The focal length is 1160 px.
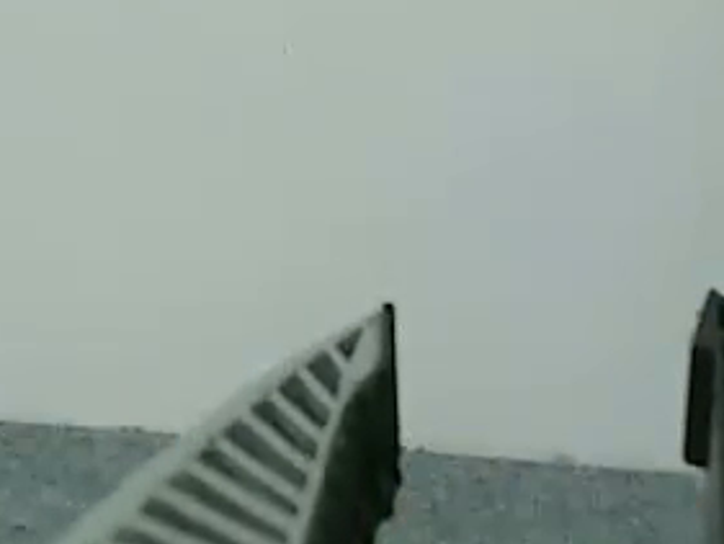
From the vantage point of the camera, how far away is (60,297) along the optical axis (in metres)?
0.501

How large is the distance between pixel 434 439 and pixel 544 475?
5.4 cm

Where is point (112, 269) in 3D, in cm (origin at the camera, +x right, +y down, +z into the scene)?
(-10.1, -0.2, 49.8)

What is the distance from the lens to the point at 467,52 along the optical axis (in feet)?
1.560

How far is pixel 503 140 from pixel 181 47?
0.138 metres

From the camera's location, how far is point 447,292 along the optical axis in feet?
1.711

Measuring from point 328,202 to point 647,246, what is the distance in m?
0.149

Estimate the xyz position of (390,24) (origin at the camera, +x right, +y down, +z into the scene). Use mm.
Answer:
(11, -100, 467)

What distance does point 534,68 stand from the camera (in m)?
0.482

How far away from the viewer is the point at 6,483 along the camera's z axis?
478 millimetres

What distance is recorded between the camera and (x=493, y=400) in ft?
1.798

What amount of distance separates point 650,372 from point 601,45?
16.6 cm

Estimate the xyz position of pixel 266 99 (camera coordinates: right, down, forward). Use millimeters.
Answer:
(-39, -70, 475)

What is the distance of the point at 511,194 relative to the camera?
50.5 centimetres

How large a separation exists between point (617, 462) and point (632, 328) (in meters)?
0.072

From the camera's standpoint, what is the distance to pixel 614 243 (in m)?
0.521

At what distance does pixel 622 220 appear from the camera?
517mm

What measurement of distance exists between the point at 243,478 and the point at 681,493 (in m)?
0.492
